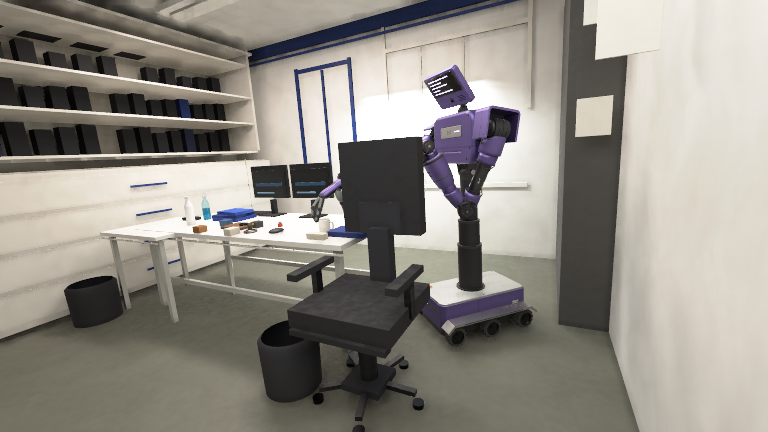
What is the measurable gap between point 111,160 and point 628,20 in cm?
505.4

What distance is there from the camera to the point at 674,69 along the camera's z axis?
1.156m

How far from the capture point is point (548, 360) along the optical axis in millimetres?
1961

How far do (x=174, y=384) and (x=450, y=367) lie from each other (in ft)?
5.418

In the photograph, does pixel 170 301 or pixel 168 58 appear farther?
pixel 168 58

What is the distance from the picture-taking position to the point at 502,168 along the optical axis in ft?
12.264

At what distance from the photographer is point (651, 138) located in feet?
4.584

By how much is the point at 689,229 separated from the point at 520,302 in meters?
1.458

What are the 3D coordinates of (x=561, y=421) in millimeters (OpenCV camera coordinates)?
(825, 955, 1525)

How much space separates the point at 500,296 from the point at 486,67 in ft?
8.481

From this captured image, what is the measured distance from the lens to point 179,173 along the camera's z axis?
3774 millimetres

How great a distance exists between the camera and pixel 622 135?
196.4 centimetres

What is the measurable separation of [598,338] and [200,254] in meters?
4.126

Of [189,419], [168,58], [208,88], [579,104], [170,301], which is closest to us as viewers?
[189,419]

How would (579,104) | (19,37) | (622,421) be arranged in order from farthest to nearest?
(19,37) → (579,104) → (622,421)

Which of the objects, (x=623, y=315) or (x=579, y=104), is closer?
(x=623, y=315)

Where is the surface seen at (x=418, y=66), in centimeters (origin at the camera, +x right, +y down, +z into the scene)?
(41.4, -179.5, 393.9)

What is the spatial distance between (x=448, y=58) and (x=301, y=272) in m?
3.205

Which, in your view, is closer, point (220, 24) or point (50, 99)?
point (50, 99)

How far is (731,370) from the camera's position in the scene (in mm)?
750

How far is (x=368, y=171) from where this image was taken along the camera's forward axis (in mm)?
1818

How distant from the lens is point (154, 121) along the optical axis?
3844 millimetres

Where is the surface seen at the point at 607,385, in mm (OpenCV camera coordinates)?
(1179, 894, 1730)
